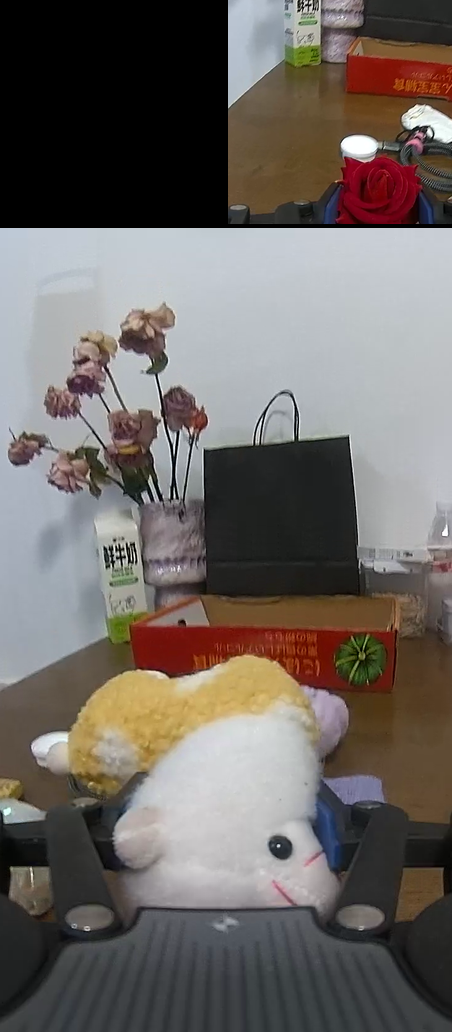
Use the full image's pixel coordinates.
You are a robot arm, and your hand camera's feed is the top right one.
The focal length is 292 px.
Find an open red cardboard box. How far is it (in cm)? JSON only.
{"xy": [429, 75], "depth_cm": 50.8}
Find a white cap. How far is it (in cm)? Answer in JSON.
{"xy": [359, 147], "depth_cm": 31.7}
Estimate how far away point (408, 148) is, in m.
0.327
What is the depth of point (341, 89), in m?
0.544
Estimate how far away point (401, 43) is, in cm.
70.7
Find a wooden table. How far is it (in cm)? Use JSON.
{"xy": [287, 130], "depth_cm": 37.6}
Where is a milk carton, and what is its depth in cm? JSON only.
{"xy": [302, 29], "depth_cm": 65.0}
